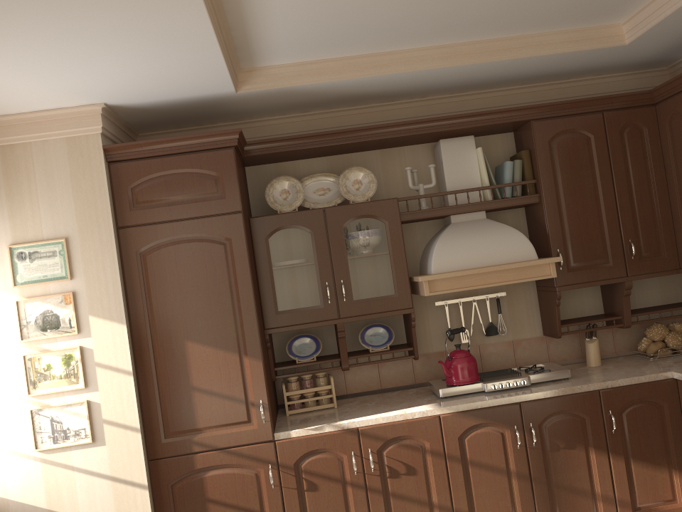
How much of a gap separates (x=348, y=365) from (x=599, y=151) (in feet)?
5.94

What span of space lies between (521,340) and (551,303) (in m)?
0.31

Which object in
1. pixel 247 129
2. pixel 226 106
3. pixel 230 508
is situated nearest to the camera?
pixel 230 508

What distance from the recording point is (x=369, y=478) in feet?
10.00

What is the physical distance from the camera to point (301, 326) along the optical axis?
3346 millimetres

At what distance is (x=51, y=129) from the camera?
2956 millimetres

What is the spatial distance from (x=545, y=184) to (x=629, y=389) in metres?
1.15

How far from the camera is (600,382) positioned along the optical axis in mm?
3159

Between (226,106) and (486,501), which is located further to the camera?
(226,106)

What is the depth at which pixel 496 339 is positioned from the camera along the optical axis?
372 centimetres

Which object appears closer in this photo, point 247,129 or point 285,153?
point 285,153

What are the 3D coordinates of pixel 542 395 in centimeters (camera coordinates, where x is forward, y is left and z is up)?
(313, -100, -69)

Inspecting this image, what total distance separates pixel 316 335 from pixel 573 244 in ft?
5.00

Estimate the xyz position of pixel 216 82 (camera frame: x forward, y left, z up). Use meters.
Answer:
(2.90, 0.57, 0.79)

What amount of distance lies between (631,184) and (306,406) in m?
2.17

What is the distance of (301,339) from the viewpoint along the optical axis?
11.6 feet

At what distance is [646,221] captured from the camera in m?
3.49

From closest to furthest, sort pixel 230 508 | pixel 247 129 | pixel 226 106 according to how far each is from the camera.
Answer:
pixel 230 508
pixel 226 106
pixel 247 129

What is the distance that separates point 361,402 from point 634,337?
5.55 ft

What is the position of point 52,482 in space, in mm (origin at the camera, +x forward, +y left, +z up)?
(2920, 1340, -1052)

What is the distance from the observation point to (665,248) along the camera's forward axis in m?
3.49

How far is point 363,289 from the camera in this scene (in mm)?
3384

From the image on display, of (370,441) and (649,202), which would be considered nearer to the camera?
(370,441)
